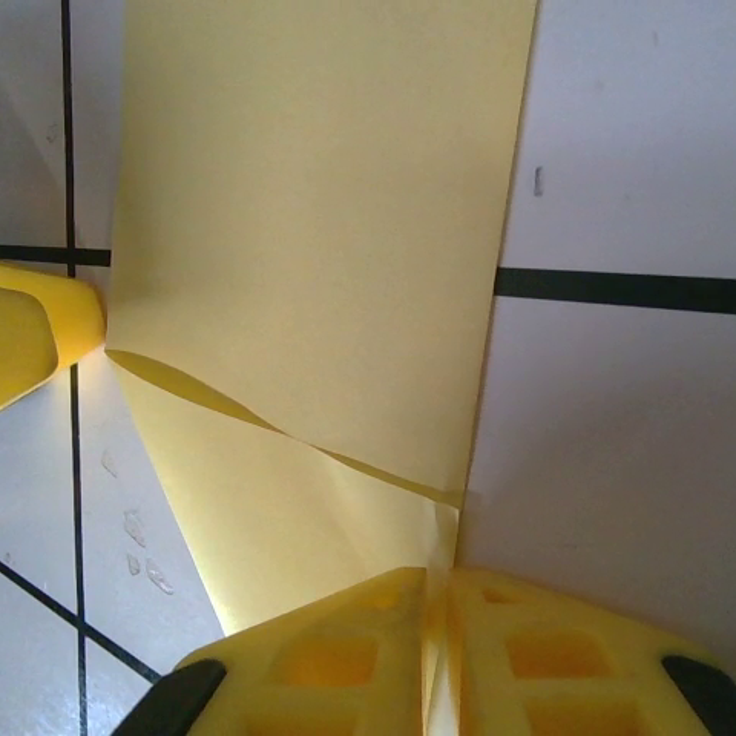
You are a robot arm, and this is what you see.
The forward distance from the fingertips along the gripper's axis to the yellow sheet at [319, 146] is 0.039 metres.
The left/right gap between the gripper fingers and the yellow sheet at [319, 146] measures 0.020 metres to the left.
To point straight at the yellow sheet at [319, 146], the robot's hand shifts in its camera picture up.
